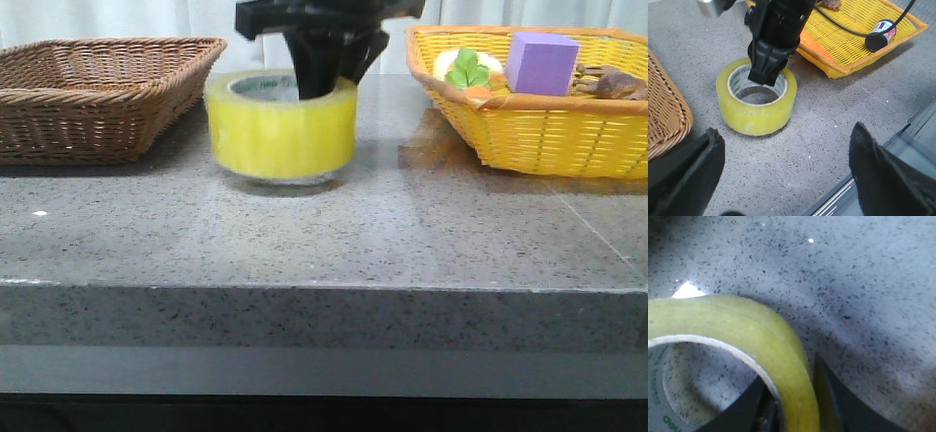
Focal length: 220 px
Is it more than 70 cm from the camera to the point at (701,57)?
no
dist the point at (749,91) to the point at (701,57)? (Unit: cm)
13.8 cm
What's the distance to the point at (845,7) from the camera position? (Unit: cm)
59.9 cm
